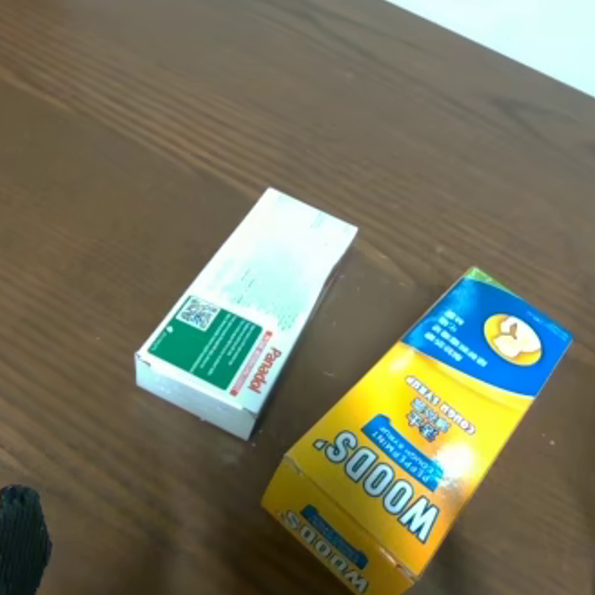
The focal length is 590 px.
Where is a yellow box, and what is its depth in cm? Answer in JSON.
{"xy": [425, 430], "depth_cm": 21.2}
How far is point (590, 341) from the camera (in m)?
0.327
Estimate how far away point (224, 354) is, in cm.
23.1
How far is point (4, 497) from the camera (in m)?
0.086
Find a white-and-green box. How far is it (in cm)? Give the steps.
Position in the image: (249, 312)
Edge pixels: (194, 279), (300, 334)
Span in pixels = √((300 − 194)² + (334 − 279)²) = 119 px
True span ≈ 5.1 cm
Distance from the camera = focal length × true span ÷ span in pixels = 590 × 5.1 ÷ 119 = 25.3 cm
